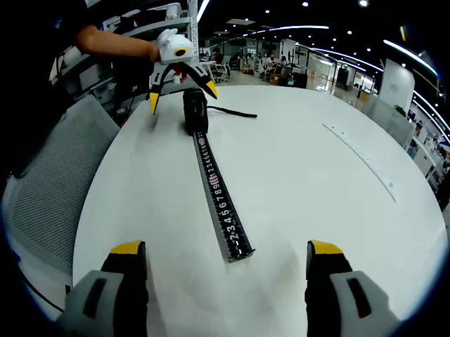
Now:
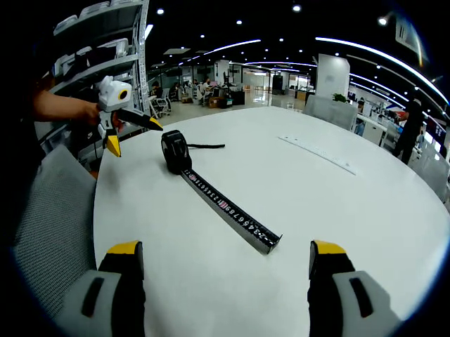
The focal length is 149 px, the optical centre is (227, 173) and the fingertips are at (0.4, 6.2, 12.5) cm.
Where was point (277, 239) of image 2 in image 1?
[249, 250]
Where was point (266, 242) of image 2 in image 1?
[234, 249]
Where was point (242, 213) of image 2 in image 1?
[228, 197]
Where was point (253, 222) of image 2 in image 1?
[233, 214]
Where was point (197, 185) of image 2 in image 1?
[201, 151]
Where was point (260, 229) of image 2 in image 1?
[236, 228]
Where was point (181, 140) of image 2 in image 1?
[199, 99]
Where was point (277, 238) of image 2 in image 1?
[249, 249]
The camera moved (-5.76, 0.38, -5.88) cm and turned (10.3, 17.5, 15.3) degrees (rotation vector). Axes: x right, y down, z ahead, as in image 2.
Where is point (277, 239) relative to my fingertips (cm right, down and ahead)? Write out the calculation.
Same point in image 1: (249, 250)
Lens distortion: large, but it mostly cancels out here
With the camera's turn undone = (249, 250) rotated by (-10.3, -17.5, -15.3) degrees = (229, 282)
Disparity in x = 229 - 277 = -48 px
Pixels from centre = 229 - 227 = 2 px
Depth = (focal length · move right - pixels from centre · move ahead) / disparity = (149 · (-5.76) - 2 · (-5.88)) / (-48) = (-858.24 - (-11.76)) / (-48) = -846.48 / (-48) = 17.6 cm
Right of the camera ≈ 6.6 cm
Down from the camera ≈ 8.8 cm
Offset = (right, down, depth) - fingertips = (6.6, 8.8, 17.6) - (0.4, 6.2, 12.5) = (6.2, 2.6, 5.1) cm
Is that point where the fingertips would close? no
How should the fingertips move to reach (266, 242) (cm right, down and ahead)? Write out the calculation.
Same point in image 1: (234, 249)
Lens distortion: small
With the camera's turn undone = (234, 249) rotated by (-10.3, -17.5, -15.3) degrees = (213, 289)
Disparity in x = 213 - 266 = -53 px
Pixels from centre = 213 - 227 = -14 px
Depth = (focal length · move right - pixels from centre · move ahead) / disparity = (149 · (-5.76) - (-14) · (-5.88)) / (-53) = (-858.24 - 82.32) / (-53) = -940.56 / (-53) = 17.7 cm
Right of the camera ≈ 5.2 cm
Down from the camera ≈ 9.1 cm
Offset = (right, down, depth) - fingertips = (5.2, 9.1, 17.7) - (0.4, 6.2, 12.5) = (4.8, 2.9, 5.2) cm
Is that point where the fingertips would close? no
